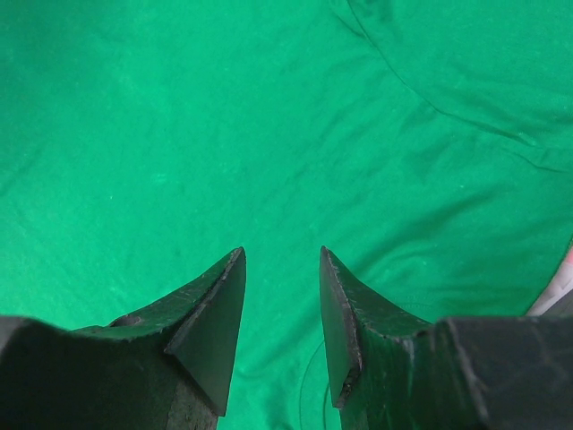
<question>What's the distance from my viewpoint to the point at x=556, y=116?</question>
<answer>Approx. 218 millimeters.</answer>
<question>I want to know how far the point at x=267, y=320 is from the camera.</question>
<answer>Approx. 292 millimeters.</answer>
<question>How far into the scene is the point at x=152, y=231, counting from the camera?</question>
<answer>Approx. 324 millimeters.</answer>
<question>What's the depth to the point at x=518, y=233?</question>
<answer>Approx. 227 millimeters.</answer>
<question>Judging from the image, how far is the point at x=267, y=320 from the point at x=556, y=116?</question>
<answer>Approx. 250 millimeters.</answer>
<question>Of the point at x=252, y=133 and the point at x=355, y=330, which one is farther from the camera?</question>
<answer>The point at x=252, y=133.</answer>
